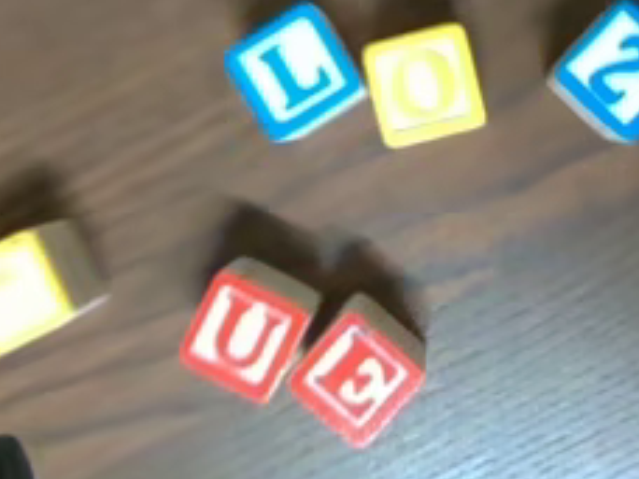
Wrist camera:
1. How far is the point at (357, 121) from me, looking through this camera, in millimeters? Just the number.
287
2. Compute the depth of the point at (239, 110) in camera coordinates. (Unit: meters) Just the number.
0.293
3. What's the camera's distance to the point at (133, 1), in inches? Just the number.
11.5
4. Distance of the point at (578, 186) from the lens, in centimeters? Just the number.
28.0
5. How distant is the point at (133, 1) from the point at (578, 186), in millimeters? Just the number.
154
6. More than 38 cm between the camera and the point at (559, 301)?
no
